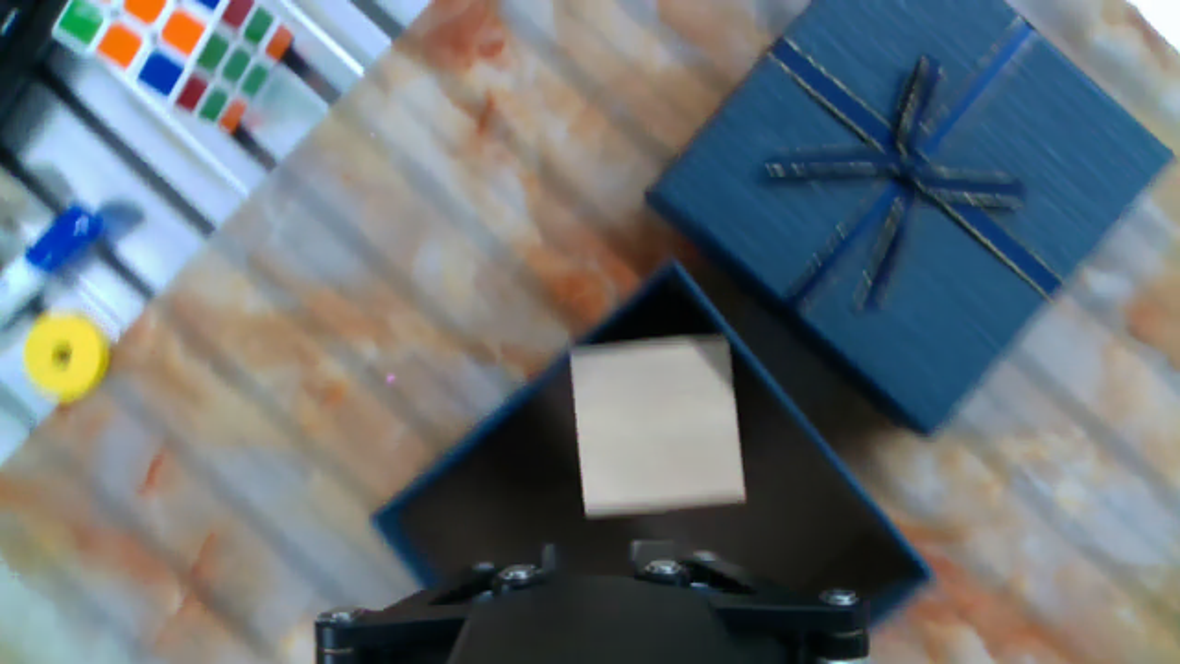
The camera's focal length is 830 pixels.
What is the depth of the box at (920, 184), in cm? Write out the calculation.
Actual size: about 14.9 cm
Endpoints: (768, 52), (1051, 298)
Apparent size = sqrt((1051 - 768)^2 + (298 - 52)^2) = 375 px
Depth = focal length * actual size / apparent size = 830 * 14.9 / 375 = 33.0 cm
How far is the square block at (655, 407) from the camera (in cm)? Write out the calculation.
Actual size: about 6.3 cm
Endpoints: (649, 339), (665, 510)
Apparent size = sqrt((665 - 649)^2 + (510 - 339)^2) = 172 px
Depth = focal length * actual size / apparent size = 830 * 6.3 / 172 = 30.4 cm
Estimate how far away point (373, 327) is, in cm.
37.1
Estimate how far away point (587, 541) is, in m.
0.37
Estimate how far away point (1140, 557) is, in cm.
36.6
